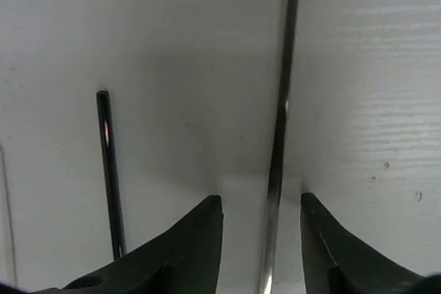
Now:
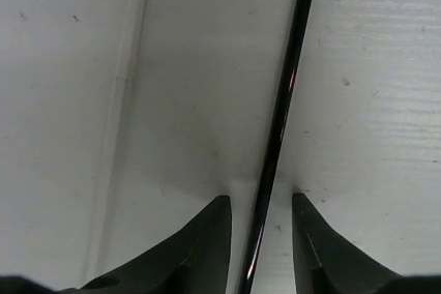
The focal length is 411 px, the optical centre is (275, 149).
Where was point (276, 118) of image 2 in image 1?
moved
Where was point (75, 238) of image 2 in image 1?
out of view
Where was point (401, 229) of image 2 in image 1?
out of view
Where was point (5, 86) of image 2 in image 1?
out of view
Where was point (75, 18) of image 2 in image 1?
out of view
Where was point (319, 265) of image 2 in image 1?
on the gripper
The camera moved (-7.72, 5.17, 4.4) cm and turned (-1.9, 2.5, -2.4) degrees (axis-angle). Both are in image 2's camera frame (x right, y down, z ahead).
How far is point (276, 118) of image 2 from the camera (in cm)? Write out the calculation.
In image 1: it moved, so can't triangulate
Depth ≈ 13.2 cm
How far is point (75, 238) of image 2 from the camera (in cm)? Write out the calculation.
In image 1: out of view, so can't triangulate
Depth ≈ 16.6 cm
